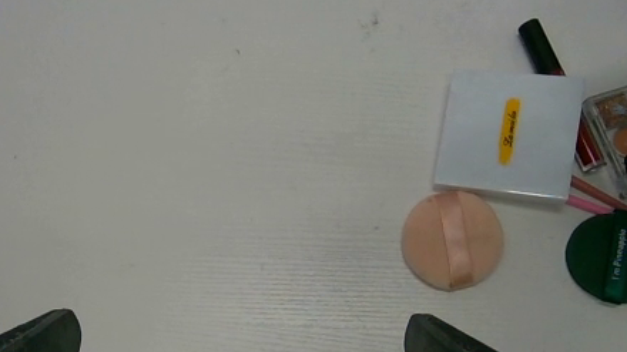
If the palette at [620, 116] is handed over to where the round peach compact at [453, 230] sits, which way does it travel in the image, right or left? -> left
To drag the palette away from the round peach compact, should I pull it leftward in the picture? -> no
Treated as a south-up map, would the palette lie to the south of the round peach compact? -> yes
